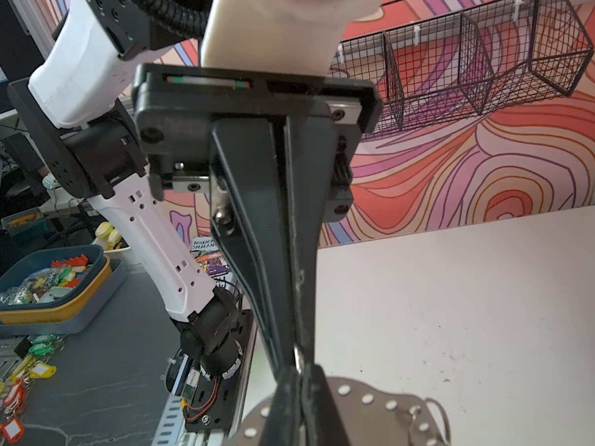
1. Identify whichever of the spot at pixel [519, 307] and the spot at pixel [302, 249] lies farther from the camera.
spot at pixel [519, 307]
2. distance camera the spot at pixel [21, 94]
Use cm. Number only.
32.6
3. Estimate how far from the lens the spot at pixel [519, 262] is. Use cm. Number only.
59.6
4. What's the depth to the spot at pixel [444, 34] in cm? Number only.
54.2
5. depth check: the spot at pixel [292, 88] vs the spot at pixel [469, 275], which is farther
spot at pixel [469, 275]
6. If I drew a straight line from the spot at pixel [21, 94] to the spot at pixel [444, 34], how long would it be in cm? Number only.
59.8
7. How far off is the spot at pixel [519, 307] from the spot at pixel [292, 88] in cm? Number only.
55.6
